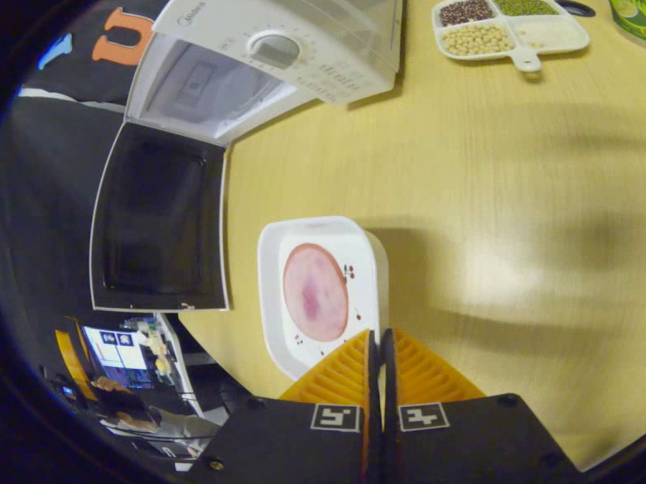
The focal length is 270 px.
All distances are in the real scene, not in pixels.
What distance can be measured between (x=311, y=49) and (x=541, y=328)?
28.8 centimetres

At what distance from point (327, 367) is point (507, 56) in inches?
11.58

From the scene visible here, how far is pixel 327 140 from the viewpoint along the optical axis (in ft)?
0.931

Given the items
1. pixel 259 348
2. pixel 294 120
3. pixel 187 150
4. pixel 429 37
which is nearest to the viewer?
pixel 429 37

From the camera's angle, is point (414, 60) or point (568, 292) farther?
point (414, 60)

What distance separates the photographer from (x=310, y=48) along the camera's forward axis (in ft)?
0.504

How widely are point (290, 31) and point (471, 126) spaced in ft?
0.540

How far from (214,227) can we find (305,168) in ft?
0.824

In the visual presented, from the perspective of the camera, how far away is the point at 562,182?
0.401 ft

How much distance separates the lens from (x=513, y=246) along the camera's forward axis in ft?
0.492

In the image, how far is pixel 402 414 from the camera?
6.3cm

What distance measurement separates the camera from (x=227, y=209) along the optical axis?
1.534 feet

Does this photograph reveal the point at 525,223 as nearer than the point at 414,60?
Yes

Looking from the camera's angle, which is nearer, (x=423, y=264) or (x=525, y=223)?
(x=525, y=223)

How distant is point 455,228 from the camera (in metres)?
0.182

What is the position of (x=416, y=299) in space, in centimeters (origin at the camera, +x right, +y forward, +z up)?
(7.4, 20.4, -5.3)

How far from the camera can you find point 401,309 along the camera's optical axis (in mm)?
213

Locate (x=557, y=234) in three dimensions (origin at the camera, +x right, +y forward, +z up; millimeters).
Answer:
(151, 126, 3)

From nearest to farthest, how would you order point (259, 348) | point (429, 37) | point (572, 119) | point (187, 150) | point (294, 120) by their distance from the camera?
point (572, 119), point (429, 37), point (294, 120), point (259, 348), point (187, 150)

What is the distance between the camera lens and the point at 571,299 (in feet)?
0.382

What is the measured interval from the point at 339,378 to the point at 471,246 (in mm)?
139

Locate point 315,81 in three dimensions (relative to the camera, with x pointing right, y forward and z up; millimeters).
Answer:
(-14, 205, 164)

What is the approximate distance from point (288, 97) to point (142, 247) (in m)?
0.375
